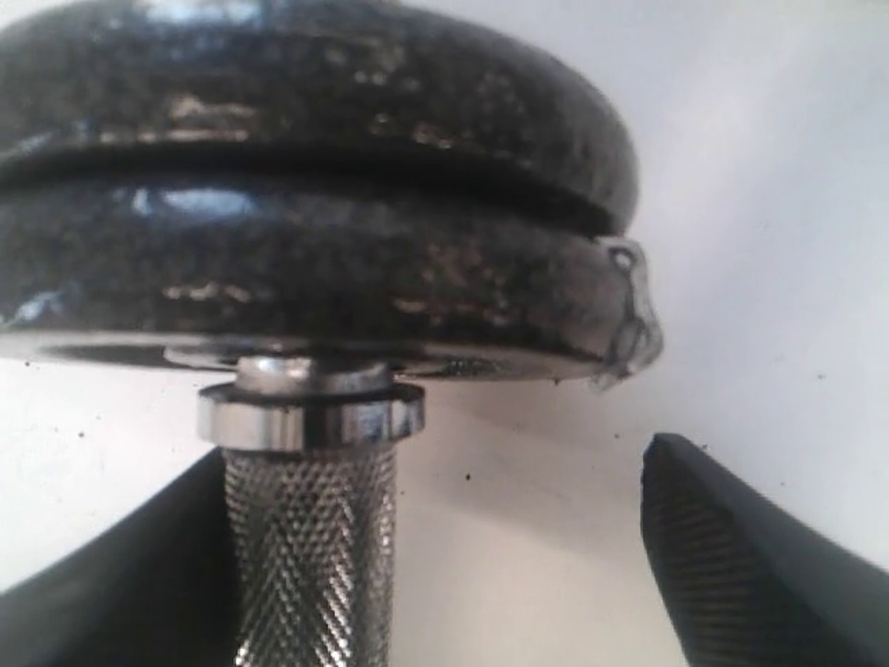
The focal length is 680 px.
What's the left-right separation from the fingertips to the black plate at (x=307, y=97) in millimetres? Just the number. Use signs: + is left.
13
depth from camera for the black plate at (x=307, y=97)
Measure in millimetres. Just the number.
57
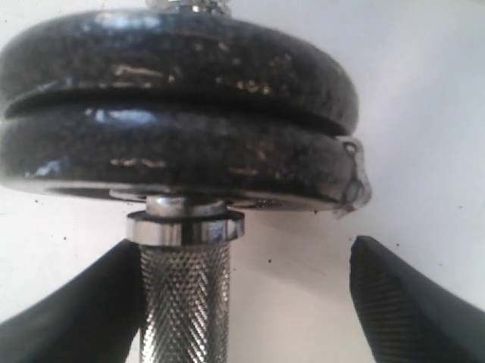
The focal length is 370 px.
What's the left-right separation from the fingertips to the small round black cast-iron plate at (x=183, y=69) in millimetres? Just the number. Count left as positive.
11
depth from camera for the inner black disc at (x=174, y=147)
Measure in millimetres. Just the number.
56
